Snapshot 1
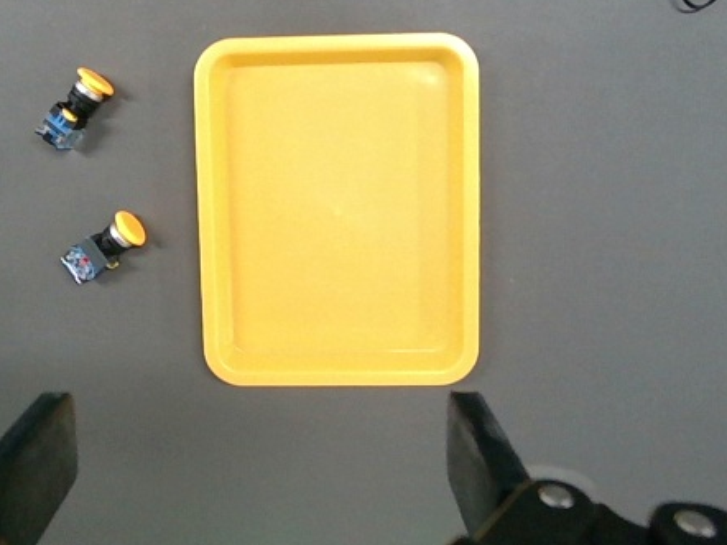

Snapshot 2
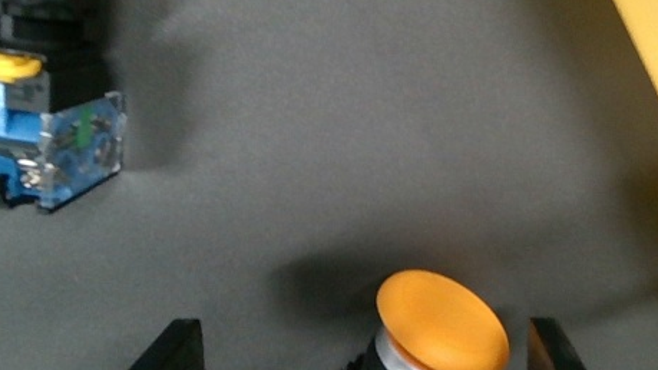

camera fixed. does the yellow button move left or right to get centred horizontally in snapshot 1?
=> right
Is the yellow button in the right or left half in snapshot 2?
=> right
